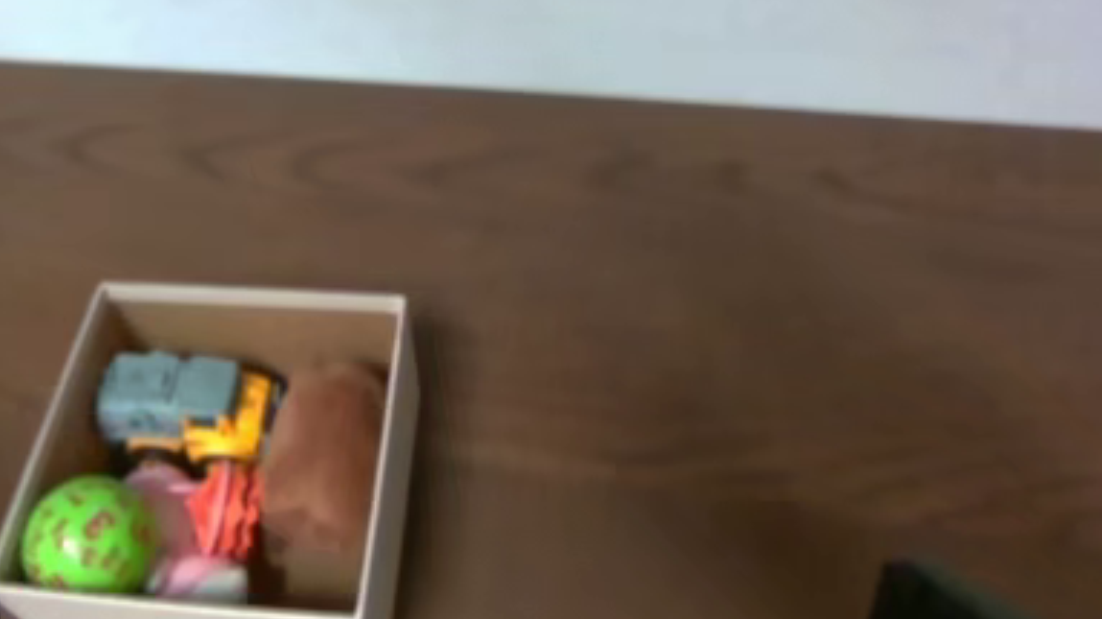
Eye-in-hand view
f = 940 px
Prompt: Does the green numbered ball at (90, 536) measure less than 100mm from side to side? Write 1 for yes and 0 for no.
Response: 1

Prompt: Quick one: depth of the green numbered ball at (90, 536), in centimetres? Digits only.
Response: 45.5

